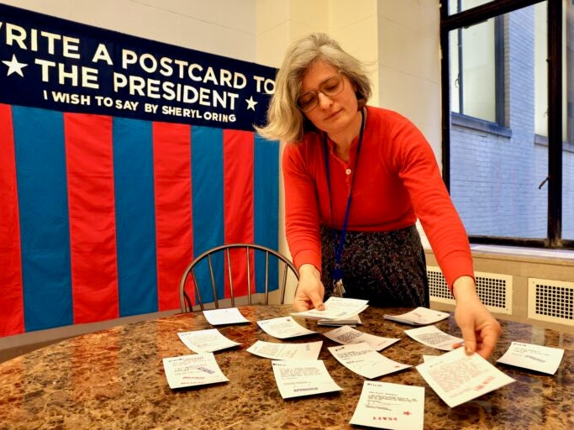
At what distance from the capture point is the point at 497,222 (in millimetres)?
3221

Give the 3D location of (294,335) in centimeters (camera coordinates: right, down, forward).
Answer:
(2, 32, 109)

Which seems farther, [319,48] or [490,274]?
[490,274]

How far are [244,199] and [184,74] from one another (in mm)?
900

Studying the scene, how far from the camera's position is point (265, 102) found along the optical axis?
303 cm

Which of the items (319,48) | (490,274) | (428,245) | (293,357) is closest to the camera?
(293,357)

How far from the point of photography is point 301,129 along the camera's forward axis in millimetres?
1300

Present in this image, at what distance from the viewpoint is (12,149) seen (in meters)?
2.07

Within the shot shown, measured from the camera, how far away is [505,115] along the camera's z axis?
328 centimetres

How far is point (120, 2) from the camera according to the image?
267cm

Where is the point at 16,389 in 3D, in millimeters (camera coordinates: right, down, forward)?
(-521, 336, 802)

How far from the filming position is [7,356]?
224 cm

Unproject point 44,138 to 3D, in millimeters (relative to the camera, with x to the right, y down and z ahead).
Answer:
(-1261, -395, 2160)

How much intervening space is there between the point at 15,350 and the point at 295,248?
192 cm

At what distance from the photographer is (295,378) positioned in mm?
812

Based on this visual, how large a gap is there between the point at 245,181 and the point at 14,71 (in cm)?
144

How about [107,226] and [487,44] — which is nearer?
[107,226]

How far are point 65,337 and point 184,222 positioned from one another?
0.94 metres

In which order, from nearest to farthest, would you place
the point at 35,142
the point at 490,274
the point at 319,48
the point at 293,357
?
1. the point at 293,357
2. the point at 319,48
3. the point at 35,142
4. the point at 490,274

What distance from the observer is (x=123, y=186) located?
241cm

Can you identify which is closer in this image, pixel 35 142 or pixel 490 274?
pixel 35 142

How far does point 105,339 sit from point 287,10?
272cm

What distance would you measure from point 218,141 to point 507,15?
2.40m
